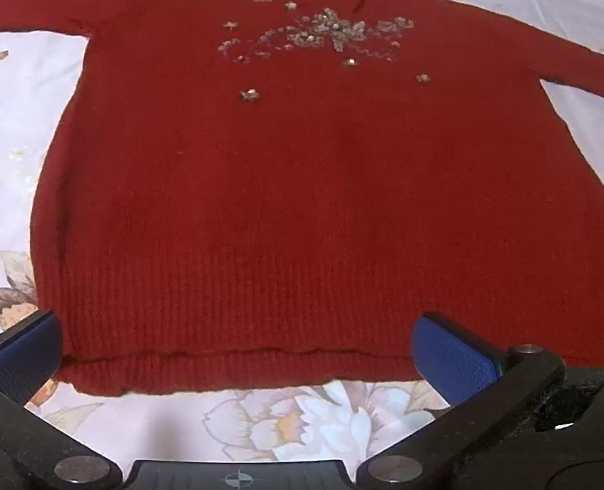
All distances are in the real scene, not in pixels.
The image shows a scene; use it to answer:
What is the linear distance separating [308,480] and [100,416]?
0.178 m

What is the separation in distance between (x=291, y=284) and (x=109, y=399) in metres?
0.108

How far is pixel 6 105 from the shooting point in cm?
35.7

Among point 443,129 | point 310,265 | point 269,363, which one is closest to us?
point 269,363

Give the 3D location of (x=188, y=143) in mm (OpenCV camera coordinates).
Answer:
(-74, -66, 341)

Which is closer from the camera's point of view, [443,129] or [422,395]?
[422,395]

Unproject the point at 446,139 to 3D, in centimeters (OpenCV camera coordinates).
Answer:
(11.2, -7.9, 39.5)

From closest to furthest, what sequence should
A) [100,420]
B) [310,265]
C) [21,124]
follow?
[100,420] < [310,265] < [21,124]

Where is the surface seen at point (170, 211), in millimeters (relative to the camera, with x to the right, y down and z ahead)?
(-75, -19, 299)

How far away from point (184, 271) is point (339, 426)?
0.111 meters

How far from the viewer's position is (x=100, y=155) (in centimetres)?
32.0

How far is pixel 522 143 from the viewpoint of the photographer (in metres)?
0.409

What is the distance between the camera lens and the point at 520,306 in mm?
290

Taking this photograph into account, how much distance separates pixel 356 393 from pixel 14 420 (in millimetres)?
190

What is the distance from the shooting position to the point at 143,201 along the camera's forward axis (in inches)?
11.84

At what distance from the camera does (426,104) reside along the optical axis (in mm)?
426

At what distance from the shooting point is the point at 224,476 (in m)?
0.064

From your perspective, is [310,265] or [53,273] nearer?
[53,273]

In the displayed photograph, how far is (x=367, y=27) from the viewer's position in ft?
1.725

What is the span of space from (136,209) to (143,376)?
0.107 m

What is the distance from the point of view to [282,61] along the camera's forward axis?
0.440 metres

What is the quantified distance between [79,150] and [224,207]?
0.105 meters

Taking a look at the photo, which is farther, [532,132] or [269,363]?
[532,132]
